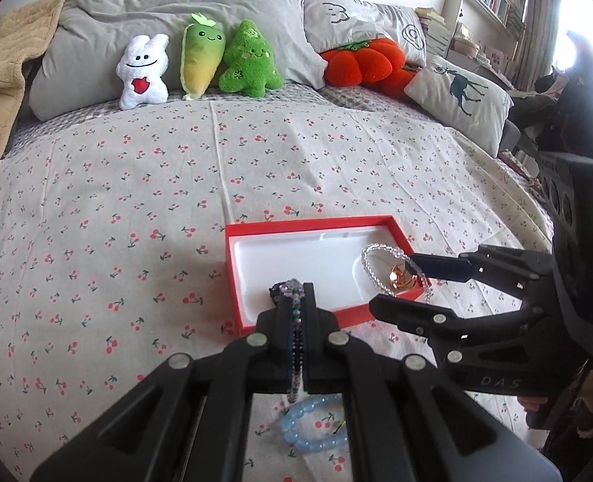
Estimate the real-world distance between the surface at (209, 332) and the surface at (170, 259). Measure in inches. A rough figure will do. 3 inches
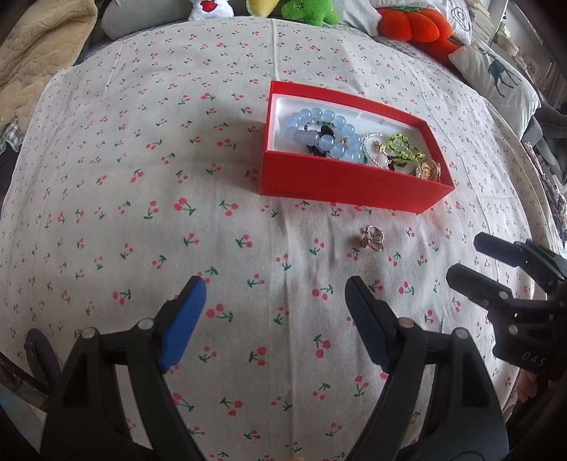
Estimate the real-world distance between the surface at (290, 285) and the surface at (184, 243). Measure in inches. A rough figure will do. 3 inches
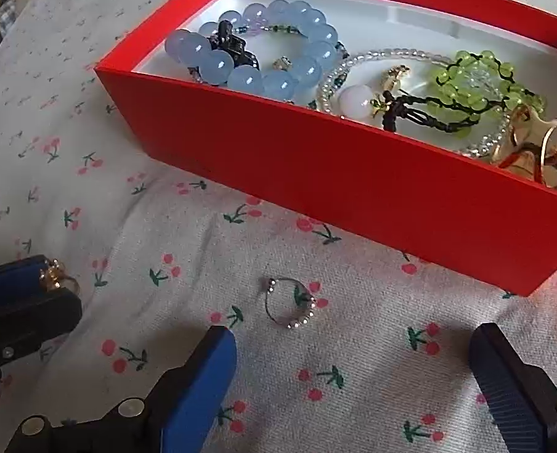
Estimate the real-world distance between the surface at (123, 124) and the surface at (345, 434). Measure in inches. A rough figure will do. 7 inches
